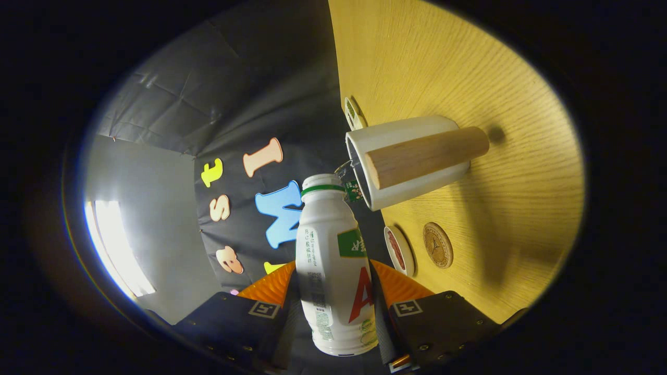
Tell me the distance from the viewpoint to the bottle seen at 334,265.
~3.9 in
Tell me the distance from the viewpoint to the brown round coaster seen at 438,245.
~8.3 in
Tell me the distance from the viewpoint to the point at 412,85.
~5.4 in
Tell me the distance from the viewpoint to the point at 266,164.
~34.0 in
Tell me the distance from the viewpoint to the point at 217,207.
~35.9 in
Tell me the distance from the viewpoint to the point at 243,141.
~35.2 in
